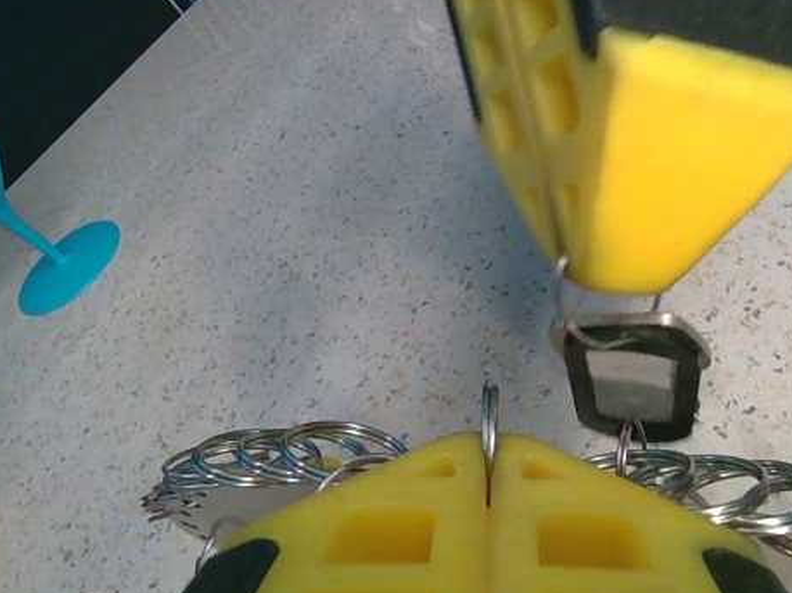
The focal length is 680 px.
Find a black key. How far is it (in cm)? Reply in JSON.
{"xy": [637, 370], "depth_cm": 11.6}
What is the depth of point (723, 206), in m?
0.089
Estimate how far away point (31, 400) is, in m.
0.357
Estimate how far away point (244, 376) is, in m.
0.308
